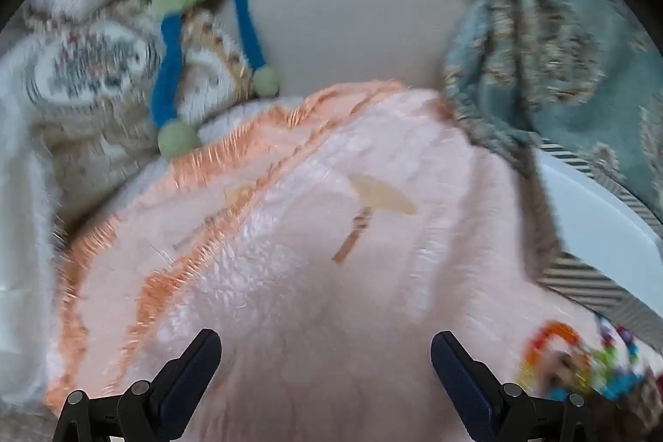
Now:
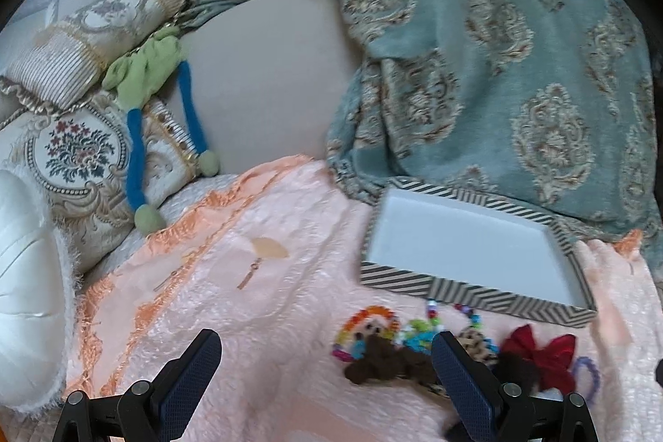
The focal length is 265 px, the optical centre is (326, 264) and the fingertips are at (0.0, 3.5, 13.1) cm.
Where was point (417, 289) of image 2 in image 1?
[602, 303]
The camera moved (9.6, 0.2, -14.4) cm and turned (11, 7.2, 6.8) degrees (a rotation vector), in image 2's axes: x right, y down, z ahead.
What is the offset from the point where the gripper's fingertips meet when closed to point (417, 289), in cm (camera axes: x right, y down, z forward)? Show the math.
Match in image 1: (602, 303)
Lens distortion: too large to triangulate
Depth by eye: about 27.8 cm
Right of the camera: about 10.0 cm
Down from the camera: about 2.7 cm
From the fingertips = (right, down, depth) - fingertips = (10.0, 2.7, 27.8) - (0.0, 3.5, 13.1) = (10.0, -0.8, 14.7) cm
Between the fingers? no
